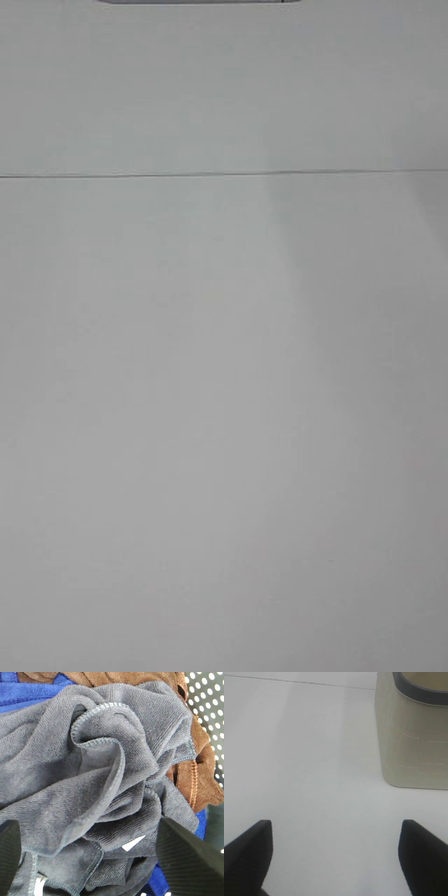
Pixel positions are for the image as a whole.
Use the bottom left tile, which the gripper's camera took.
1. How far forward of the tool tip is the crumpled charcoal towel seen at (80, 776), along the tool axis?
62 millimetres
